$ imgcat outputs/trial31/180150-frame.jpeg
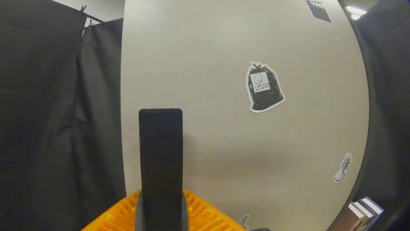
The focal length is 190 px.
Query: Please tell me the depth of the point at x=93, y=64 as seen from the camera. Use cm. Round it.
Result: Maybe 97 centimetres.
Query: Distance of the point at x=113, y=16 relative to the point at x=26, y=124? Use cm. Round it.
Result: The distance is about 195 centimetres.
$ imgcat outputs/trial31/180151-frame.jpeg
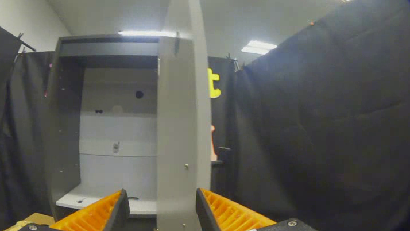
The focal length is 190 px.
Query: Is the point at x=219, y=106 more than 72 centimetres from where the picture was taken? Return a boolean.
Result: True
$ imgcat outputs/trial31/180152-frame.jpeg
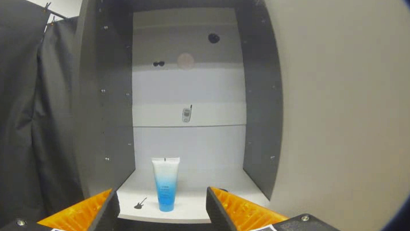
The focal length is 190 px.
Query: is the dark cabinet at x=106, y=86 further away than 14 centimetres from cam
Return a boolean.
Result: True
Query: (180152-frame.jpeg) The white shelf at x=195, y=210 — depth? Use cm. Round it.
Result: The depth is 33 centimetres.
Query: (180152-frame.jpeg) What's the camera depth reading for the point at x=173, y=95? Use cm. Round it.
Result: About 54 centimetres.
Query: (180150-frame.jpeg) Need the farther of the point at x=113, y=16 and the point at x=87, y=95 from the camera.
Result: That's the point at x=113, y=16.
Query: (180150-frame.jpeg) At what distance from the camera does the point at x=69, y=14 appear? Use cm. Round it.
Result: Its depth is about 85 centimetres.
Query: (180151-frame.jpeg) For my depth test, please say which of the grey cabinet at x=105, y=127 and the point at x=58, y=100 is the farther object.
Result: The grey cabinet at x=105, y=127 is further away.
